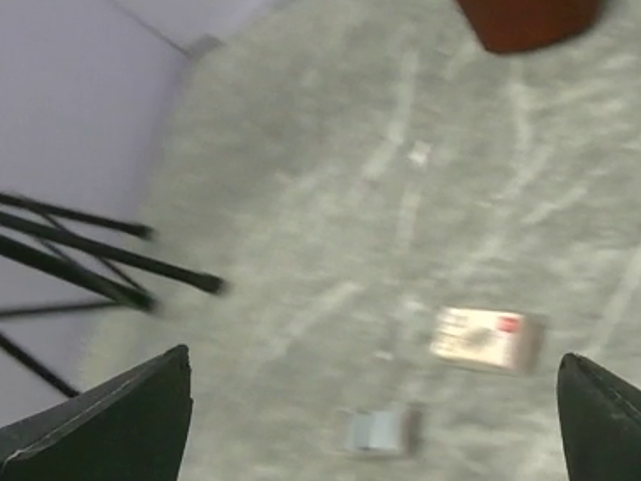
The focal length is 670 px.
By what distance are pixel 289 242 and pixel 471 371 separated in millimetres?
249

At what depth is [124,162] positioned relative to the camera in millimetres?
933

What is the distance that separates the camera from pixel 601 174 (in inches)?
14.91

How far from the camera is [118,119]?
93.7 centimetres

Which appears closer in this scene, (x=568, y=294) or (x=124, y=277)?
(x=568, y=294)

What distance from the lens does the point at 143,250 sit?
824mm

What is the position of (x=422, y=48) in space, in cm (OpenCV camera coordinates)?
(8.7, -16.2, 57.2)

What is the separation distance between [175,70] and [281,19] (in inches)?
9.50

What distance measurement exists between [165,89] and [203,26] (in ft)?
0.334

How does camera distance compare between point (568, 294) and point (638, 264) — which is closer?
point (638, 264)

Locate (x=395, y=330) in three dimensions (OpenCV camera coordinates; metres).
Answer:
(0.051, 0.061, 0.450)

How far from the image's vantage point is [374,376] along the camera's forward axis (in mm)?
446

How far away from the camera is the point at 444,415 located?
38.8cm

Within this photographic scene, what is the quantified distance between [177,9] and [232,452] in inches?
26.00

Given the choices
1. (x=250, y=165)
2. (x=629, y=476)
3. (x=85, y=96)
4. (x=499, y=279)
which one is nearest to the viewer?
(x=629, y=476)

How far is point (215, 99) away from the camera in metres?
0.863

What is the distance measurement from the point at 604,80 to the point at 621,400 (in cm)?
34.9

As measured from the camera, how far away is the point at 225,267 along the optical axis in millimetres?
659

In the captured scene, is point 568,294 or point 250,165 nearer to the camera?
point 568,294

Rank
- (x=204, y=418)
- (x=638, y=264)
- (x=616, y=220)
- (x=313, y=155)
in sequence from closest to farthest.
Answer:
(x=638, y=264), (x=616, y=220), (x=204, y=418), (x=313, y=155)

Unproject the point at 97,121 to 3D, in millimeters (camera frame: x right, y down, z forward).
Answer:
(-288, -154, 922)

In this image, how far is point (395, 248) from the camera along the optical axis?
486 millimetres

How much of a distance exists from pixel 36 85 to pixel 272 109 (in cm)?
34.2
